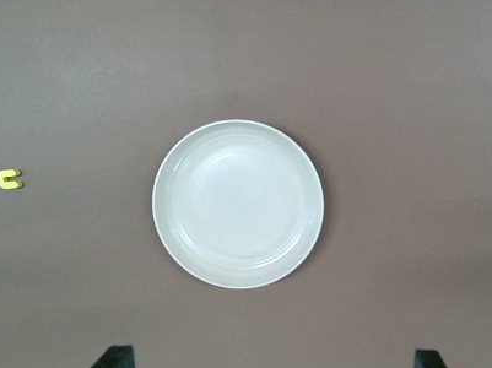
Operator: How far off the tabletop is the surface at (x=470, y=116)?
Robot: Measured up from the tabletop, the surface at (x=470, y=116) is at 0 mm.
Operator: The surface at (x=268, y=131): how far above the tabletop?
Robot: Measured up from the tabletop, the surface at (x=268, y=131) is at 18 mm.
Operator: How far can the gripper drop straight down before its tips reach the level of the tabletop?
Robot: To bring its tips level with the tabletop, the hand must descend 409 mm.
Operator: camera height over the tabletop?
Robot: The camera is 563 mm above the tabletop.
